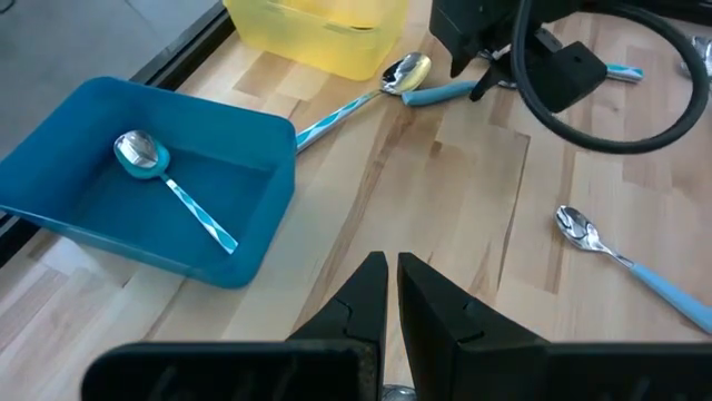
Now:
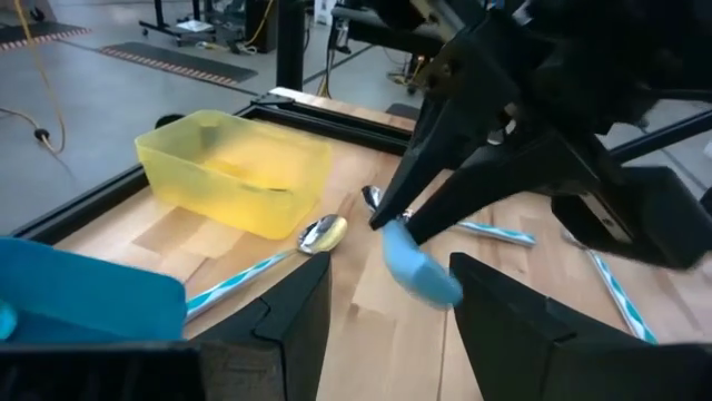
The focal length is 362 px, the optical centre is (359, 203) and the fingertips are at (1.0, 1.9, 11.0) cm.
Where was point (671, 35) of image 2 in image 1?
out of view
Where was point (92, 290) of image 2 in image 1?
[219, 129]
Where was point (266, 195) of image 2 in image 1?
[348, 35]
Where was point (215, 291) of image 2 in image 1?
[313, 129]
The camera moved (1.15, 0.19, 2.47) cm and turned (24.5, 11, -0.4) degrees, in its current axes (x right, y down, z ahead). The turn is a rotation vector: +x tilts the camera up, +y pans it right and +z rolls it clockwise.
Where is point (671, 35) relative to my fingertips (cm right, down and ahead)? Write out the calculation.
In image 1: out of view, so can't triangulate
Depth ≈ 10.6 cm
Right of the camera ≈ 9.3 cm
Down from the camera ≈ -5.0 cm
From the fingertips = (right, down, depth) − fingertips = (9.3, -5.0, 10.6) − (1.0, 1.9, 11.0) = (8.3, -6.9, -0.4) cm
Between the fingers? no
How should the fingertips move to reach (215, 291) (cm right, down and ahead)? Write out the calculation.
In image 1: (313, 129)
Lens distortion: small, but the shift is too small to rely on once the turn is undone
Depth ≈ 29.7 cm
Right of the camera = (x − centre x) × depth ÷ focal length = (215 − 359) × 29.7 ÷ 362 = -11.8 cm
Down from the camera = (y − centre y) × depth ÷ focal length = (291 − 203) × 29.7 ÷ 362 = 7.2 cm
From the fingertips = (right, down, depth) − fingertips = (-11.8, 7.2, 29.7) − (1.0, 1.9, 11.0) = (-12.8, 5.3, 18.7) cm
Between the fingers? no
